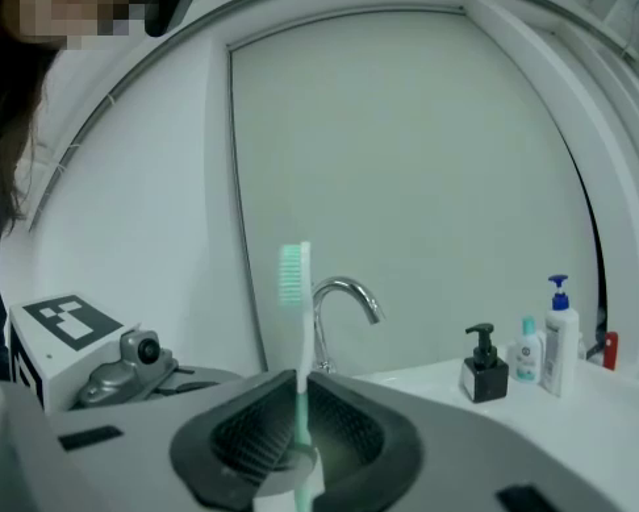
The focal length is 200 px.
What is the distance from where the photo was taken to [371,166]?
0.632 m

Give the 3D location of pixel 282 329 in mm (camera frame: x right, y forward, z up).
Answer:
(-119, 596, -234)

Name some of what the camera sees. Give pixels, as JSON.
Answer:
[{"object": "green toothbrush", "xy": [305, 338]}]

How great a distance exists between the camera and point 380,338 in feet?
1.815

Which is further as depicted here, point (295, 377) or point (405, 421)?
point (295, 377)

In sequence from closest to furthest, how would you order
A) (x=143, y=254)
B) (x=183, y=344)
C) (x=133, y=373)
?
(x=133, y=373), (x=183, y=344), (x=143, y=254)

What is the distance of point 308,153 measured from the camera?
0.671 metres

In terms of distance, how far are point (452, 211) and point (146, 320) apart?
1.063 meters

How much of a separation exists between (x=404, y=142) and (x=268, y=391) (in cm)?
78.3

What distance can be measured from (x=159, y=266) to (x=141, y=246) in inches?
4.59

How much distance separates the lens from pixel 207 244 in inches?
19.77

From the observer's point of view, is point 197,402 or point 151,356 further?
point 151,356

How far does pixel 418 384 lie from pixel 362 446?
0.392m

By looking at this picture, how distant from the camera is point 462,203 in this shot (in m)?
0.575

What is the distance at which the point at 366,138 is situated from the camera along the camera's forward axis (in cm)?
64.9

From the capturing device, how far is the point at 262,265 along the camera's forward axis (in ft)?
2.088

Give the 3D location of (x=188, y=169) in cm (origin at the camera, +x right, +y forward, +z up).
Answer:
(-42.2, 55.8, 29.6)

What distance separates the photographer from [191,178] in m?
0.549
